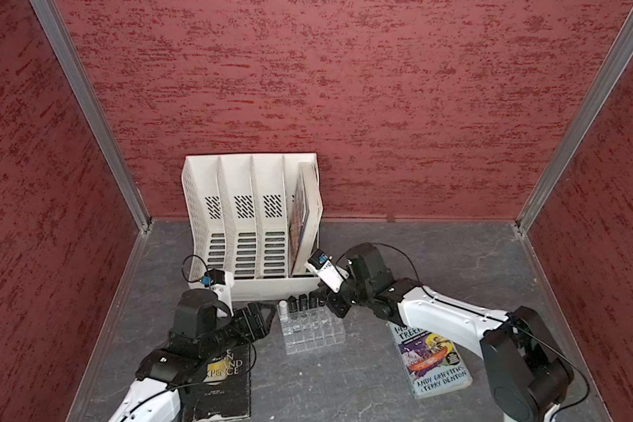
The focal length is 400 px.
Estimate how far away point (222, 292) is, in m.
0.74
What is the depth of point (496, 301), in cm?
105.9
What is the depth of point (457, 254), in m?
1.16
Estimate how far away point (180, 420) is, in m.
0.84
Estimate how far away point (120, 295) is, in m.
1.12
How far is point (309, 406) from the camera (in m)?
0.88
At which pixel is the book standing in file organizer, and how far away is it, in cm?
(305, 198), 93.8 cm
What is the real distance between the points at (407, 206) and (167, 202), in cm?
74.2
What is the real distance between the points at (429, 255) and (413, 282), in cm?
47.7
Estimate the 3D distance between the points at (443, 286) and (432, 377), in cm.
28.2
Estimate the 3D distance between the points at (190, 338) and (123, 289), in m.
0.64
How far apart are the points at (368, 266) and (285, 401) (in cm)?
38.0
